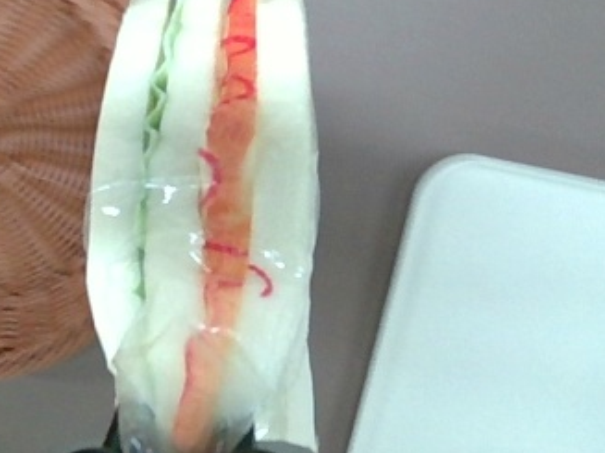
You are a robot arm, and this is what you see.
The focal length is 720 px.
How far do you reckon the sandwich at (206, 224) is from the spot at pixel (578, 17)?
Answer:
37 centimetres
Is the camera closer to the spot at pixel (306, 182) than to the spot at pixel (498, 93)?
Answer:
yes
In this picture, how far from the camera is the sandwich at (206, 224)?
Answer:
14 centimetres
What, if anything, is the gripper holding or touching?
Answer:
A wrapped sandwich.
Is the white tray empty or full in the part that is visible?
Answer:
The visible part of the white tray is empty.
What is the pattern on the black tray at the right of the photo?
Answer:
The tray is white and plain.
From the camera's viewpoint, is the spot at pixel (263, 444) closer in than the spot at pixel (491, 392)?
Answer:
yes
